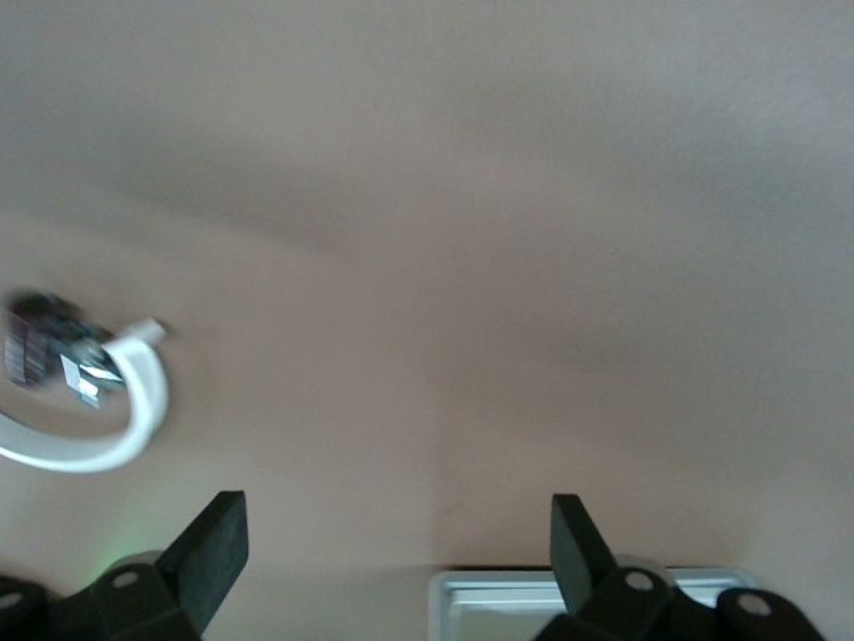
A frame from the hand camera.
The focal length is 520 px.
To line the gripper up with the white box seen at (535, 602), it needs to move 10.3 cm to the right.
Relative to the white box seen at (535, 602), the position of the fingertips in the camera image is higher.
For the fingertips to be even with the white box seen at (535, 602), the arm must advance 27.6 cm.
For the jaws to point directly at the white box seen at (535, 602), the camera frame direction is down.
